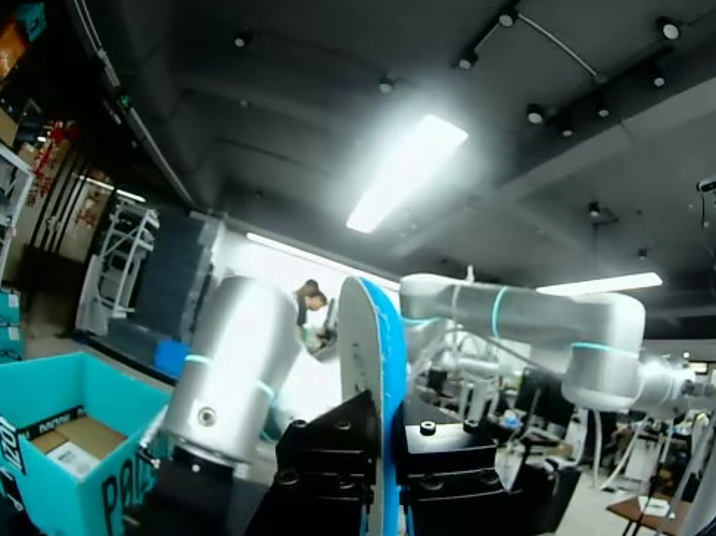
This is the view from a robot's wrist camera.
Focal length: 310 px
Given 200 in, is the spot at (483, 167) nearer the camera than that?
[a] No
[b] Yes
b
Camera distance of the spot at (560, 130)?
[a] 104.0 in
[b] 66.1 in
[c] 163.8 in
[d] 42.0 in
b
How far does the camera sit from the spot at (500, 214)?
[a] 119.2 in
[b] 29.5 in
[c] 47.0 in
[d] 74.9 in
a
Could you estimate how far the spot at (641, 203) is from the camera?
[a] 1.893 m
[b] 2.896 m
a
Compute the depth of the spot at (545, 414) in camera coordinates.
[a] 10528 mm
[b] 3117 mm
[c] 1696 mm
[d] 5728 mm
c
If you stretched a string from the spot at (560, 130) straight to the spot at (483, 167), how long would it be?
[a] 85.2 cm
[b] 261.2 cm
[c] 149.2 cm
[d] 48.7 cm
a
